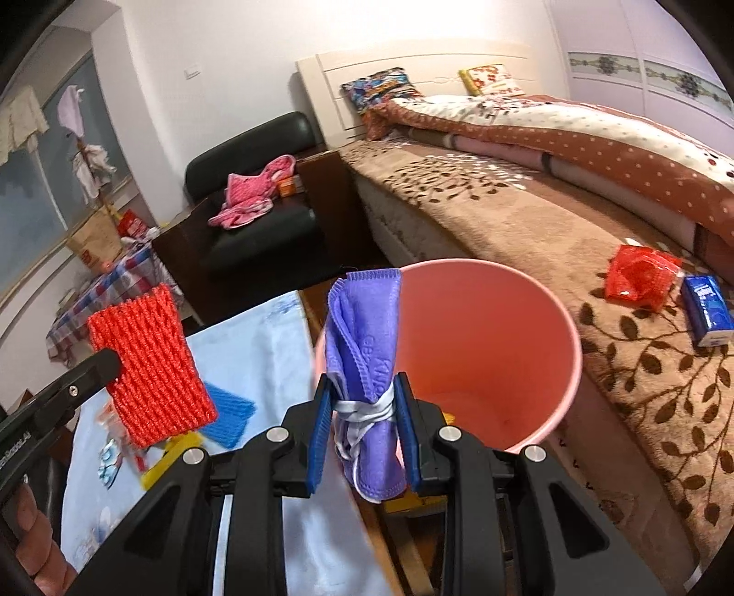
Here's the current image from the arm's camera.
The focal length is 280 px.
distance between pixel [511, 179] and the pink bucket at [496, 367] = 376mm
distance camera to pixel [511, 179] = 454mm
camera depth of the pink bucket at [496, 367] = 314mm
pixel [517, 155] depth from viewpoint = 499mm
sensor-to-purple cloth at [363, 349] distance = 115mm
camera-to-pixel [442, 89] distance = 1312mm
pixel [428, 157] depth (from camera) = 723mm
